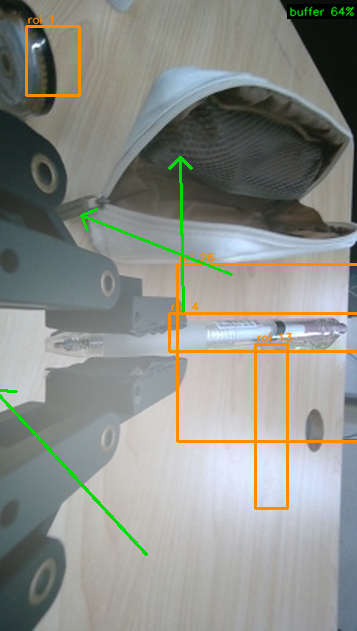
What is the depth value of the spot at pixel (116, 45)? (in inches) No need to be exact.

around 10 inches

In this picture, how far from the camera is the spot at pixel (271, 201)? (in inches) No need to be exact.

around 12 inches

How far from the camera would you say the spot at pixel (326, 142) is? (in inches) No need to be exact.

around 10 inches

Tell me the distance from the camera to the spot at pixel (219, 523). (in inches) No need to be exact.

around 11 inches

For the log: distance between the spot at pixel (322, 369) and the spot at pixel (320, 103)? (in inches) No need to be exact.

around 17 inches

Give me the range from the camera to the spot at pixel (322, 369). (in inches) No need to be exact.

around 17 inches

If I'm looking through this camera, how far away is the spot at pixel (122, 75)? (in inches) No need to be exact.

around 10 inches

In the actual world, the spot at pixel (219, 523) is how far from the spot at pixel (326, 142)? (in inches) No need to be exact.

around 13 inches

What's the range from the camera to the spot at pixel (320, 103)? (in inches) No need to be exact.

around 20 inches

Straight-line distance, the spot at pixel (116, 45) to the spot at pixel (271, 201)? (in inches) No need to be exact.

around 7 inches

